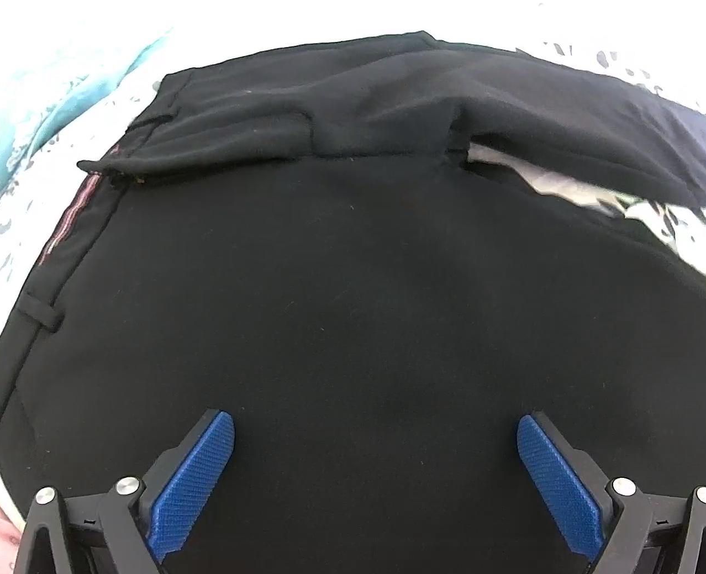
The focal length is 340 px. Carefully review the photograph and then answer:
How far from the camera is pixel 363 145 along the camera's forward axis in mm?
146

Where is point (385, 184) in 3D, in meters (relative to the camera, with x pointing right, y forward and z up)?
(0.013, 0.138, 0.043)

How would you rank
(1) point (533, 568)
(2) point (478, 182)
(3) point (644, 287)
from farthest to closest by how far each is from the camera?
(2) point (478, 182)
(3) point (644, 287)
(1) point (533, 568)

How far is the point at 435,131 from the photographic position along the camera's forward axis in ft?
0.459

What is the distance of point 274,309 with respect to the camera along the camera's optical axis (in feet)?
0.390

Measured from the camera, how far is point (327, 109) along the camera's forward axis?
0.503 ft

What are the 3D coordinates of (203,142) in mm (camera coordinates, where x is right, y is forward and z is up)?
(-83, 165, 81)

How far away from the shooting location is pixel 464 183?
138mm

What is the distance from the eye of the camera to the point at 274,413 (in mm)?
102

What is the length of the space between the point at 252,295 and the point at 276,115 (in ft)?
0.327

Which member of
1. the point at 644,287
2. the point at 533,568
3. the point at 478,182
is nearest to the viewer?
the point at 533,568

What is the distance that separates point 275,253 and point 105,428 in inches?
4.00

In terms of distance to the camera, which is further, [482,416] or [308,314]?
[308,314]

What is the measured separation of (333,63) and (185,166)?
16.5 centimetres

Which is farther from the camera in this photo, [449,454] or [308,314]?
[308,314]

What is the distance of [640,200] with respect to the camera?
151 mm

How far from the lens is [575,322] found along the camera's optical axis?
0.321 ft

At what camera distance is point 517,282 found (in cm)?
11.0

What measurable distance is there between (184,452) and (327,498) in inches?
1.74

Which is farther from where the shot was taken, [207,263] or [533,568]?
[207,263]

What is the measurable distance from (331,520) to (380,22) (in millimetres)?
426

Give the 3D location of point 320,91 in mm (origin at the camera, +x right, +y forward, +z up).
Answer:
(-18, 160, 104)

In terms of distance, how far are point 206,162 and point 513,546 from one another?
0.207m
